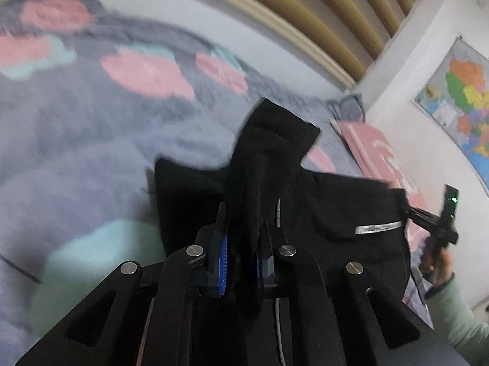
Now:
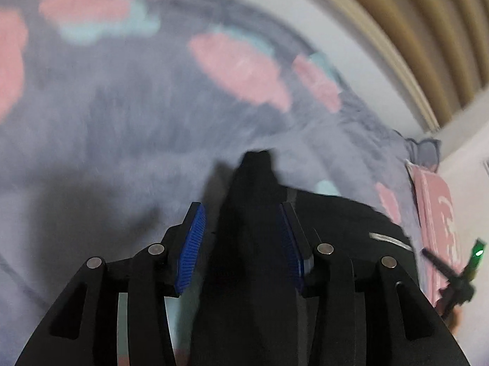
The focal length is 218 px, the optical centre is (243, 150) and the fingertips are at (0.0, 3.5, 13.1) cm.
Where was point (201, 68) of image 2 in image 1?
[113, 80]
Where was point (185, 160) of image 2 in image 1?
[110, 145]
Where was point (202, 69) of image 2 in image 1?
[114, 81]
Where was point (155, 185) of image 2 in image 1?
[91, 165]
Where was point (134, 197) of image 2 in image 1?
[78, 175]
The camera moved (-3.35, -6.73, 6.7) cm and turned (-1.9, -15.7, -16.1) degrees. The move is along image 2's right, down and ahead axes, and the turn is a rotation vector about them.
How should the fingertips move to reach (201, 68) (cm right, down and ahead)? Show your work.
In image 1: (113, 80)
Lens distortion: too large to triangulate
Depth by eye ≈ 32.8 cm
Right of the camera ≈ -6.8 cm
Down from the camera ≈ -13.1 cm
Offset = (right, down, depth) - fingertips = (-6.8, -13.1, 32.8) - (0.0, 3.5, 13.1) = (-6.8, -16.6, 19.7) cm
Is that point where the fingertips would close? no
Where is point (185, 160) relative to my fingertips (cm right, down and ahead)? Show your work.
In image 1: (110, 145)
Lens distortion: too large to triangulate
Depth by eye ≈ 23.2 cm
Right of the camera ≈ -6.4 cm
Down from the camera ≈ 1.2 cm
Offset = (right, down, depth) - fingertips = (-6.4, 1.2, 23.2) - (0.0, 3.5, 13.1) = (-6.4, -2.3, 10.1) cm
Is that point where the fingertips would close? no
